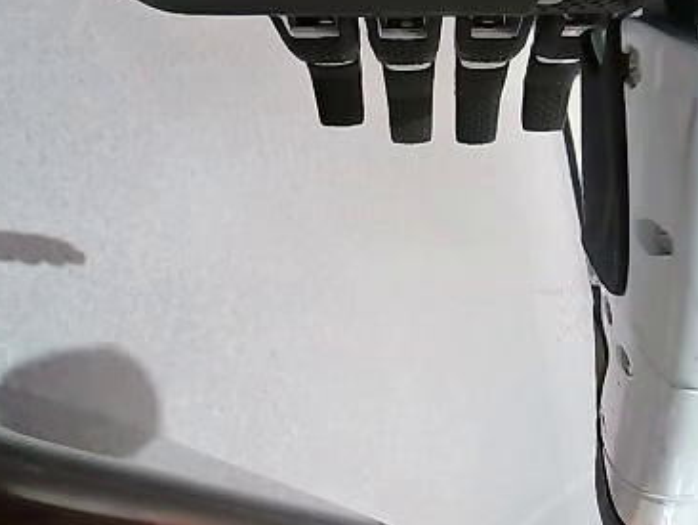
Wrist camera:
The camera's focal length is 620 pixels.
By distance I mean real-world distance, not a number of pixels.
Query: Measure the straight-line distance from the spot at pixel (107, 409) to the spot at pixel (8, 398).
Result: The distance is about 7.9cm.
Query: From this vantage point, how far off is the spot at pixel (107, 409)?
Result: Approximately 58.9cm.
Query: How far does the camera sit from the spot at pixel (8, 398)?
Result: It's about 53.5cm away.
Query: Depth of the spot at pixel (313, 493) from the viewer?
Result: The spot at pixel (313, 493) sits about 75.6cm away.
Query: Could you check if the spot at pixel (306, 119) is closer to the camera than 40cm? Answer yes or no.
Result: no
